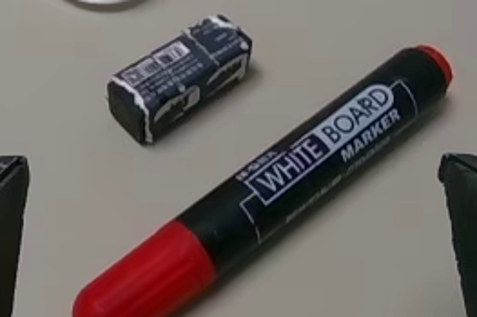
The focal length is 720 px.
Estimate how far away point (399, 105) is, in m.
0.194
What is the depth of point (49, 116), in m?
0.203
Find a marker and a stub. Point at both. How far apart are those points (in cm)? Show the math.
Marker: pixel (236, 218), depth ~ 17.2 cm
Stub: pixel (196, 67), depth ~ 20.0 cm
Offset across the image ~ 4.0 cm
Depth offset = 20.0 - 17.2 = 2.8 cm
Total distance = sqrt(offset across the image**2 + depth offset**2) = sqrt(4.0**2 + 2.8**2) = 4.9 cm
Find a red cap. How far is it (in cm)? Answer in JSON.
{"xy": [167, 268], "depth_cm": 16.4}
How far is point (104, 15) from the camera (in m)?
0.224
